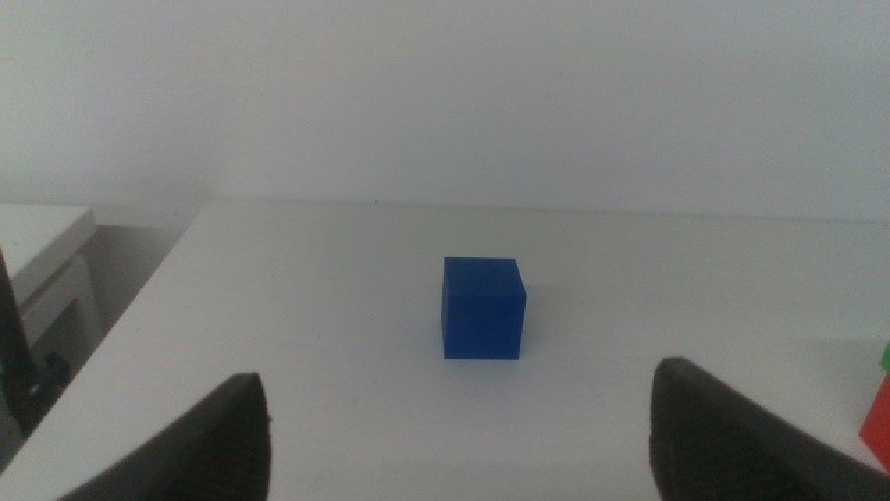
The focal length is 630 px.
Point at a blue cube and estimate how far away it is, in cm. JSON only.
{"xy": [483, 290], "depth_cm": 39.2}
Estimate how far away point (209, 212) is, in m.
0.60
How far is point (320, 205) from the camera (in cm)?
62.9
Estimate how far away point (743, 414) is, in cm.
9.3
